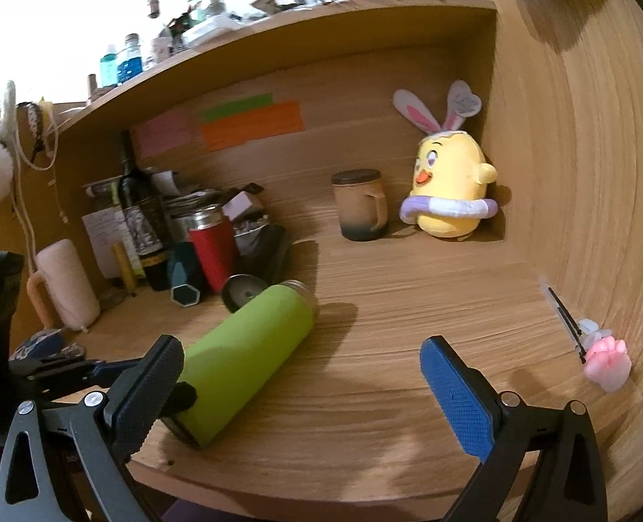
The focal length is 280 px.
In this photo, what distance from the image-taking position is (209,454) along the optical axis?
162 mm

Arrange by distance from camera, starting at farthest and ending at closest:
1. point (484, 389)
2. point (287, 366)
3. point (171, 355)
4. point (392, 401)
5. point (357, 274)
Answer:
1. point (357, 274)
2. point (287, 366)
3. point (392, 401)
4. point (171, 355)
5. point (484, 389)

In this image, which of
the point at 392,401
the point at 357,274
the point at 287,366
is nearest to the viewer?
the point at 392,401

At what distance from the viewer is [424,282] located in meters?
0.336

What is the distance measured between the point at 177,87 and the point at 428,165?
428 millimetres

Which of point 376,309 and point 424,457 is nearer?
point 424,457

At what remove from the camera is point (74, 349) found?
288mm

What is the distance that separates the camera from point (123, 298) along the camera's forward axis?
43.1 centimetres

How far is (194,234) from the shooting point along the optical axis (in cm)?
35.5

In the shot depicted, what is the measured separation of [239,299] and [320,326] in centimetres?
10.1

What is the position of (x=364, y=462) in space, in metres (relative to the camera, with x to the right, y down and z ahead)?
(0.031, 0.131, 0.149)

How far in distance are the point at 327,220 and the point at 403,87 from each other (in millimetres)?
307

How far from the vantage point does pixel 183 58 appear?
260mm

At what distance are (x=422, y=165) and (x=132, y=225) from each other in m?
0.483

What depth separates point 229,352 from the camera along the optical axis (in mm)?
195

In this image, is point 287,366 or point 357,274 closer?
point 287,366

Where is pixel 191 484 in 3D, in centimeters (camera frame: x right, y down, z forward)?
(-9.0, 16.2, 13.9)

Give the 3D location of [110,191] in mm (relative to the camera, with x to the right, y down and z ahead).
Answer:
(-404, -137, 423)

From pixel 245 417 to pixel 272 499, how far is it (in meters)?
0.076

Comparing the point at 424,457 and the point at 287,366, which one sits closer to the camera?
the point at 424,457

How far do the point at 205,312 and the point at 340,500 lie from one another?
0.979 feet

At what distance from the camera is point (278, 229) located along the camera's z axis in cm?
46.1

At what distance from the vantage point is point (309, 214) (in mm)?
563
